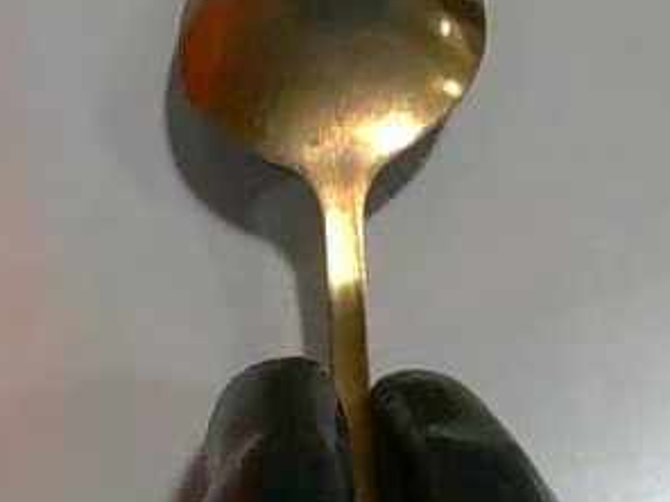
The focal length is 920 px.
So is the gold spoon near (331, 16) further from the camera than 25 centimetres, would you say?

No.

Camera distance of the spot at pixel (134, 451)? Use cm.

11.0

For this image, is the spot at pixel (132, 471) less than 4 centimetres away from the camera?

No.

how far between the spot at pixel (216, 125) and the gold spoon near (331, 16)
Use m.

0.020

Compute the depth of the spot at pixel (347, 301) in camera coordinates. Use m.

0.109

